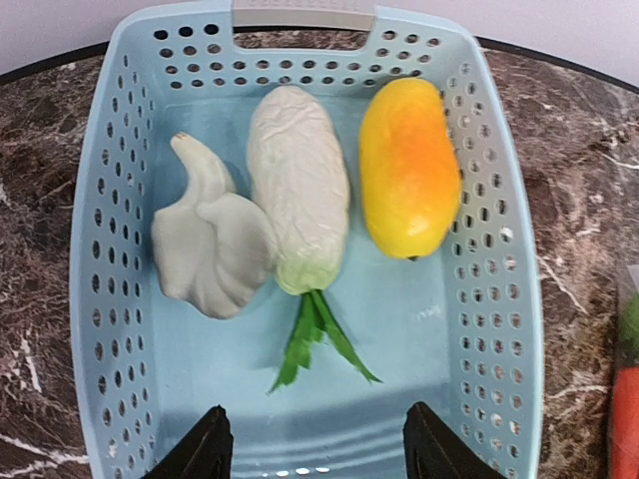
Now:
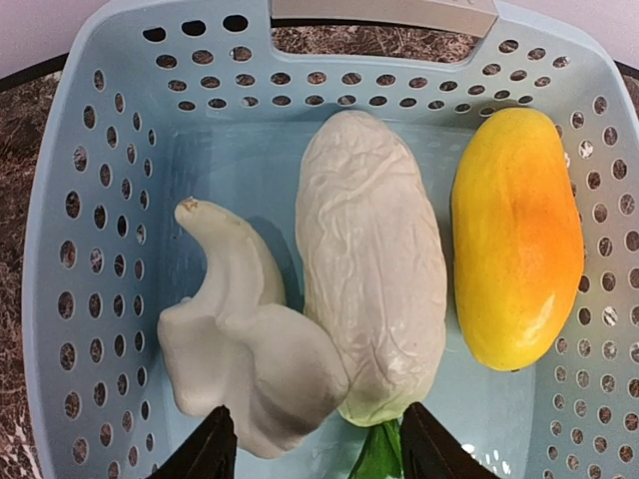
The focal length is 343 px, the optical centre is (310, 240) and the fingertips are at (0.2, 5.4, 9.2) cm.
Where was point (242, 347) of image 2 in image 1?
[209, 228]
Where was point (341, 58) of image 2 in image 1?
[279, 50]
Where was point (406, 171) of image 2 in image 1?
[317, 116]
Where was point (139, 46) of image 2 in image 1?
[150, 42]
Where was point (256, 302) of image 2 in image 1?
[218, 196]
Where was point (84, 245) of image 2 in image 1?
[113, 156]
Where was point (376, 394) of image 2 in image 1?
[299, 254]
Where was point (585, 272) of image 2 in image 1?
[464, 188]
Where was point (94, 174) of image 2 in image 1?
[121, 116]
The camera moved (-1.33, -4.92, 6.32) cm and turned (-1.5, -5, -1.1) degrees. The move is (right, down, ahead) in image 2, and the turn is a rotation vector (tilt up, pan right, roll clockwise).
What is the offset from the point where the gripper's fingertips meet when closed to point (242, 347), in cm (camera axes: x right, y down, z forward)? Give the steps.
Same point in image 1: (209, 228)
Lens distortion: small
Corrected for the turn = (209, 228) rotated by (1.5, 5, 1.1) degrees = (241, 218)
Shift in y = 218 - 347 = -129 px
Pixels from centre = 218 - 240 = -22 px
Depth = (focal length × move down - pixels from centre × move ahead) / shift = (343 × (-4.92) - (-22) × 6.32) / (-129) = (-1687.56 - (-139.04)) / (-129) = -1548.52 / (-129) = 12.0 cm
Right of the camera ≈ -2.5 cm
Down from the camera ≈ 3.9 cm
Offset = (right, down, depth) - fingertips = (-2.5, 3.9, 12.0) - (0.2, 5.4, 9.2) = (-2.7, -1.5, 2.8) cm
Is that point where the fingertips would close? no
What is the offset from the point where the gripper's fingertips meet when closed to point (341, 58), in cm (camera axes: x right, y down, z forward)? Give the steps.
Same point in image 1: (279, 50)
Lens distortion: too large to triangulate
Estimated depth ≈ 12.0 cm
Right of the camera ≈ 1.2 cm
Down from the camera ≈ -7.1 cm
Offset = (right, down, depth) - fingertips = (1.2, -7.1, 12.0) - (0.2, 5.4, 9.2) = (1.0, -12.5, 2.8) cm
Is that point where the fingertips would close? no
